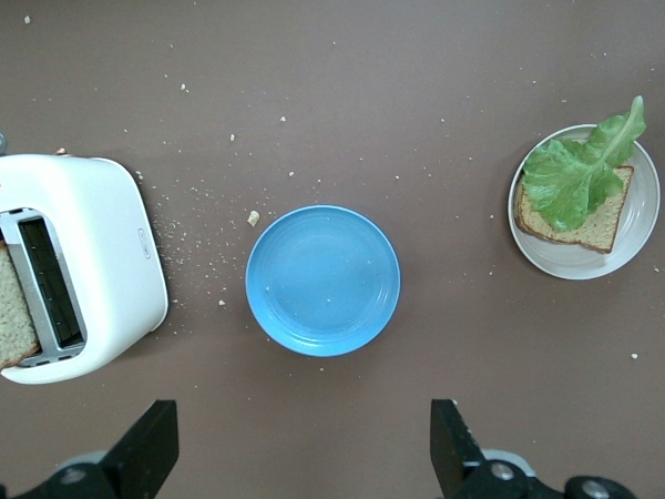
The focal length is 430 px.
Which direction, right or left, gets the white toaster over to the blue plate at pixel 323,274? -> right
Would the fingertips overshoot the blue plate at pixel 323,274 if the gripper advanced 20cm? (Y/N) -> N.
Does pushing the gripper 10cm ahead make its fingertips overshoot the white toaster? (Y/N) -> N.
